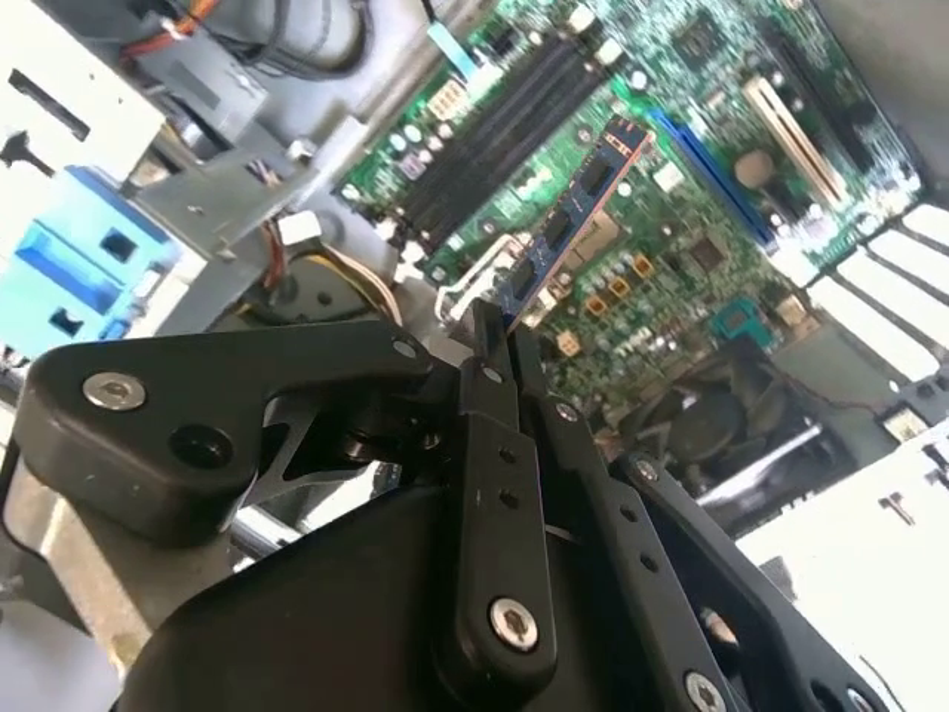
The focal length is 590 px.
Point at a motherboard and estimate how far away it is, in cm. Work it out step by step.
Position in the image: (773, 166)
Edge pixels: (478, 29), (804, 321)
Size in the image = √((804 - 478)² + (321 - 29)²) = 438 px
Real size ≈ 25.1 cm
Depth = focal length × real size / size in the image = 590 × 25.1 / 438 = 33.8 cm
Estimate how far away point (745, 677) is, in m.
0.084
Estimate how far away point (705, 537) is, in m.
0.100
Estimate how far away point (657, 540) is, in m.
0.087
